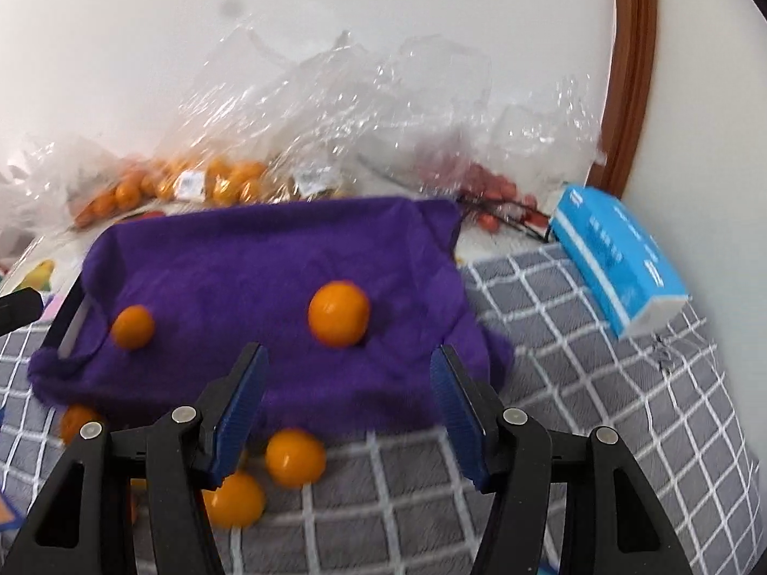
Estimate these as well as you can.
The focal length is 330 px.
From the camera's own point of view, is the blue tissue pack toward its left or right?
Right
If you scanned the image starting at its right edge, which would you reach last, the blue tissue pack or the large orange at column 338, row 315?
The large orange
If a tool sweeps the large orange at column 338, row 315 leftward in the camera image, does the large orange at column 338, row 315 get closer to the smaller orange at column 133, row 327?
Yes
